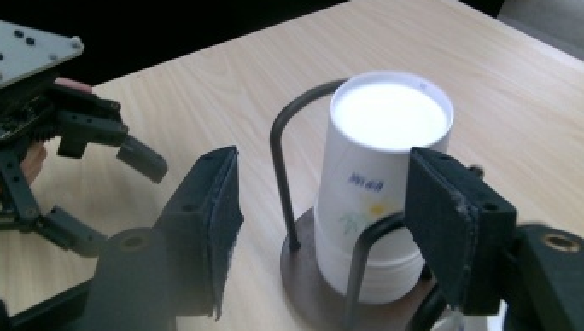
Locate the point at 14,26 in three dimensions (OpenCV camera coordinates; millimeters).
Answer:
(-162, -81, 211)

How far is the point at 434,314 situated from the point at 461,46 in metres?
0.398

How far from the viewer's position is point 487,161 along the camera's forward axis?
31.9cm

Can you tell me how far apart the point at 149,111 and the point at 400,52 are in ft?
0.977

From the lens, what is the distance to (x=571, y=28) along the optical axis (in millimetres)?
1408

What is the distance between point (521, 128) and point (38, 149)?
403 millimetres

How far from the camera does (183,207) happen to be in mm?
74

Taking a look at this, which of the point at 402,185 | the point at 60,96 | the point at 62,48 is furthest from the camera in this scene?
the point at 60,96

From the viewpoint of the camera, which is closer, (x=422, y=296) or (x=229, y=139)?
(x=422, y=296)

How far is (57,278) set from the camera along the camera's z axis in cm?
27.7

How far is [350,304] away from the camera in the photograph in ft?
0.641

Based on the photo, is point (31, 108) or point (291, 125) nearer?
point (31, 108)

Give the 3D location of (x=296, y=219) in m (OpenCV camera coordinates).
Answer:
(0.003, 0.043, 0.297)

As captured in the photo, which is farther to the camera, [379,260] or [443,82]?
[443,82]

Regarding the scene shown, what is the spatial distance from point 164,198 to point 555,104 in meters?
0.379

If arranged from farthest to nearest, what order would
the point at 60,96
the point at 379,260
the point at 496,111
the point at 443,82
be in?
the point at 443,82 → the point at 496,111 → the point at 60,96 → the point at 379,260

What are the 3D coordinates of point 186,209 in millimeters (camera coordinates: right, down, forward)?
(-21, 9, 74)

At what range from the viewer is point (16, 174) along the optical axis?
214 mm

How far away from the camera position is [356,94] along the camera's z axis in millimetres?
179

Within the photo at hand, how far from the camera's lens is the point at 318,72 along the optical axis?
42.5cm

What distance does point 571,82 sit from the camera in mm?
378

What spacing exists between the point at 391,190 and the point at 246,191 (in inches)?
7.00

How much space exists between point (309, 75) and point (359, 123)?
0.267 metres
